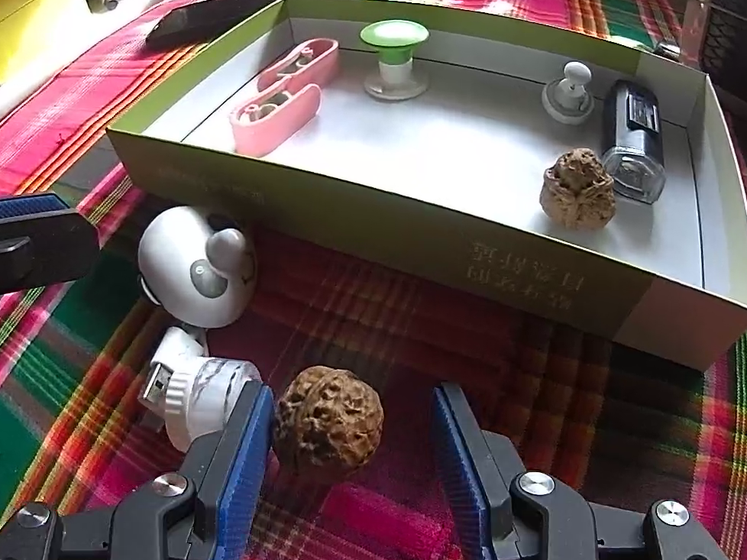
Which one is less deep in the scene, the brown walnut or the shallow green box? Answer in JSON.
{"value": "brown walnut"}
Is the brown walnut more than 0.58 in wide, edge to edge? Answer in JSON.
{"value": true}
